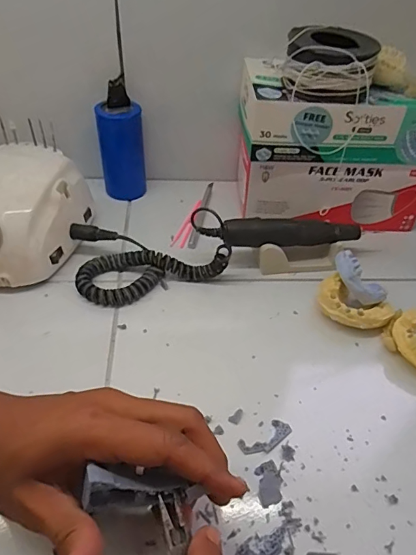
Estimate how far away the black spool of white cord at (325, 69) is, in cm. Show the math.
Edge pixels: (282, 64), (375, 64)
Real size ~ 8.7 cm
Apparent size = 375 - 282 = 93 px
Focal length ~ 450 px
Depth = focal length * real size / apparent size = 450 * 8.7 / 93 = 42.1 cm
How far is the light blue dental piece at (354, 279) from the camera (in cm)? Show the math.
Edge pixels: (336, 254), (379, 304)
Real size ~ 6.1 cm
Apparent size = sqrt((379 - 336)**2 + (304 - 254)**2) = 66 px
Depth = focal length * real size / apparent size = 450 * 6.1 / 66 = 41.6 cm
